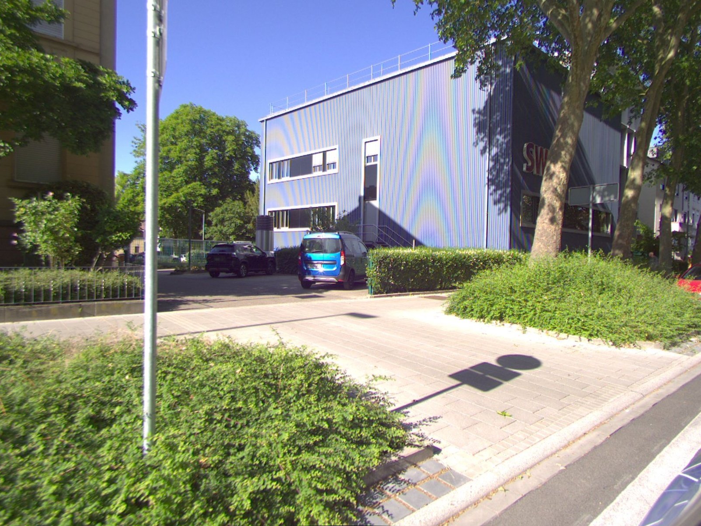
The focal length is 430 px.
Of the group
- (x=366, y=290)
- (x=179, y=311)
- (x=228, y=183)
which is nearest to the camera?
(x=179, y=311)

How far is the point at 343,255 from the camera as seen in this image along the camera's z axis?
44.1 ft

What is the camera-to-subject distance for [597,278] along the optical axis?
28.9 feet

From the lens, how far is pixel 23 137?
902cm

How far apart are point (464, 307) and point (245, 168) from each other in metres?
43.1

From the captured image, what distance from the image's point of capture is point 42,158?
35.3 ft

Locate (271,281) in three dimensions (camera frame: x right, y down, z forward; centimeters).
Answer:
(-309, 69, 1704)

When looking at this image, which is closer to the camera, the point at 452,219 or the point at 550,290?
the point at 550,290

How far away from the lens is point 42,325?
651 cm

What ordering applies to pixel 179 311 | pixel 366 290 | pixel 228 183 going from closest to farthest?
pixel 179 311 < pixel 366 290 < pixel 228 183

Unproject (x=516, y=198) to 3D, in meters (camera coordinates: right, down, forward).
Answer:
(8.69, -3.23, 22.82)

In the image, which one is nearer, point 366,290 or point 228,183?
point 366,290

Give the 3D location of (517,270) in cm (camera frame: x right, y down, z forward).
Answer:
(353, 15, 928)

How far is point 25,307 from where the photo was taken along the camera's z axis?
6.81 metres

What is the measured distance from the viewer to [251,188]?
49790 mm

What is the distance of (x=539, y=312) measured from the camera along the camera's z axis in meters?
8.36

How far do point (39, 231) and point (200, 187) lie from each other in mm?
39904

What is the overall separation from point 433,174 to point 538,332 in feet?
62.1

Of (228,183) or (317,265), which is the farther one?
(228,183)

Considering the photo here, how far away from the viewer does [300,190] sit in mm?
34066

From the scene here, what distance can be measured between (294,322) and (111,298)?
132 inches

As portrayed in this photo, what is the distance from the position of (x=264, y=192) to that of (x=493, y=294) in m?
30.8

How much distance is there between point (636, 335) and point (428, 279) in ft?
21.6
